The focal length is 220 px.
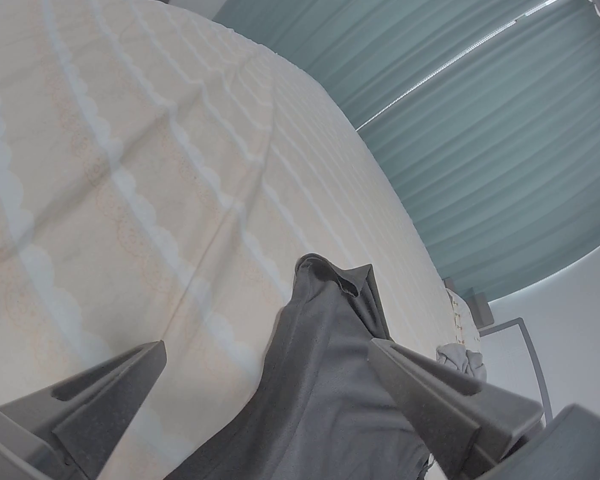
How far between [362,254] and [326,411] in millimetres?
262

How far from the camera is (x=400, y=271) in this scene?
553 millimetres

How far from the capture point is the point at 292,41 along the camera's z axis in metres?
1.280

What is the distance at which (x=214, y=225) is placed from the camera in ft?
0.556

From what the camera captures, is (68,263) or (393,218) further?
(393,218)

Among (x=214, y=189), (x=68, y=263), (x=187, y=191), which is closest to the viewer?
(x=68, y=263)

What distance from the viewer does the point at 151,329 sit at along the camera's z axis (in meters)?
0.104

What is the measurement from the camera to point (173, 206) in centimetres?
14.7

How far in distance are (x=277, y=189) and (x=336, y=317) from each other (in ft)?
0.533

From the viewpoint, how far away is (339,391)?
0.192m

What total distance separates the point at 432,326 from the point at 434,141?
119.6 cm

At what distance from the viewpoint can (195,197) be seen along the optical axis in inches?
6.52

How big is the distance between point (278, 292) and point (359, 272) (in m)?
0.115

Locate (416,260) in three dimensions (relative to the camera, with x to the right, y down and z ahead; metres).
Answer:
(0.455, 0.077, 0.824)

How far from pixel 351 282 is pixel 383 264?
26.0 centimetres

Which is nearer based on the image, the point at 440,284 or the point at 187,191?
the point at 187,191

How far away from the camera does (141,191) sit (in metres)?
0.131

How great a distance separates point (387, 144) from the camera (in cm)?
140.2

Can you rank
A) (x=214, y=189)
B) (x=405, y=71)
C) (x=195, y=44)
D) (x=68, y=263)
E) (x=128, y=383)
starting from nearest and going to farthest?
(x=128, y=383) → (x=68, y=263) → (x=214, y=189) → (x=195, y=44) → (x=405, y=71)

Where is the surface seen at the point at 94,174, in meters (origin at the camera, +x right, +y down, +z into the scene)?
(-0.135, -0.044, 0.105)

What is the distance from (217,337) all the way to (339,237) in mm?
244

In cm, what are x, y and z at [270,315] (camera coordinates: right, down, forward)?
(-2.3, 6.3, 17.6)

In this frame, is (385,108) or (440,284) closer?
(440,284)
